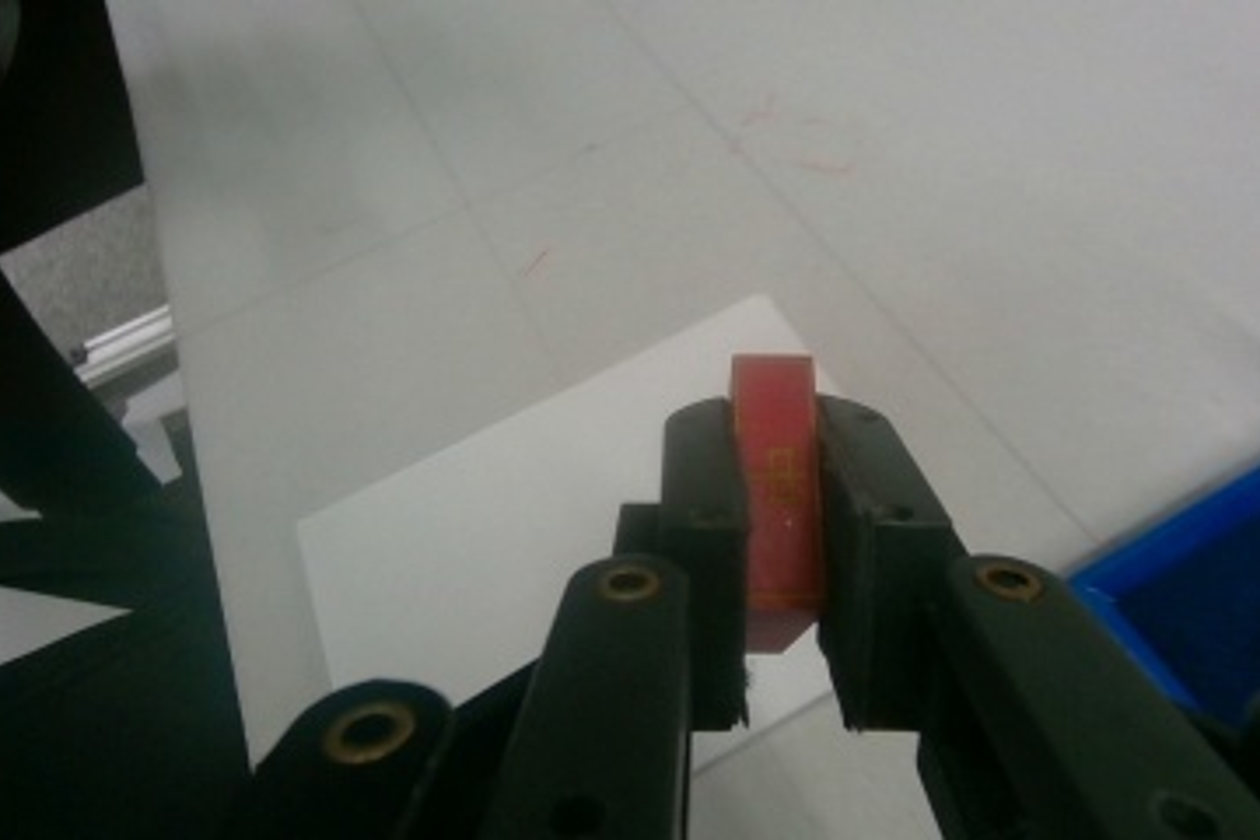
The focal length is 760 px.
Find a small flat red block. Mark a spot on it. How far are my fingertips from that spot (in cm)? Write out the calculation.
Where the fingertips would meet: at (761, 477), depth ≈ 11.2 cm
Small flat red block: at (775, 488), depth ≈ 9.6 cm
Forward = object depth − fingertip depth = 9.6 − 11.2 = -1.6 cm
Right of the fingertips ≈ 0.0 cm
Down from the fingertips ≈ 0.0 cm
Distance = √(forward² + right² + down²) = √((-1.6)² + 0.0² + 0.0²) = 1.6 cm
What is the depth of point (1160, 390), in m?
0.199
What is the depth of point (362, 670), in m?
0.185
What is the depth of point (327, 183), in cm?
28.3
